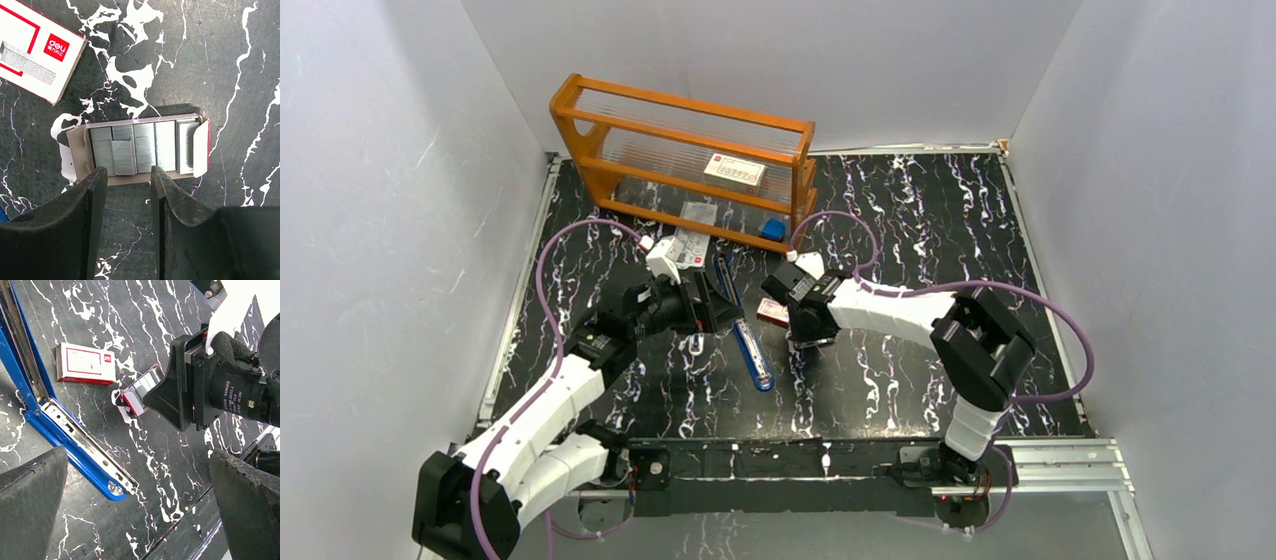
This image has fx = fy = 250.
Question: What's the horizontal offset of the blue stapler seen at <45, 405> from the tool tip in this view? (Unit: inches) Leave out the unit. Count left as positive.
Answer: 3.5

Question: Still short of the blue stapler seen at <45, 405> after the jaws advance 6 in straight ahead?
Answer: Nope.

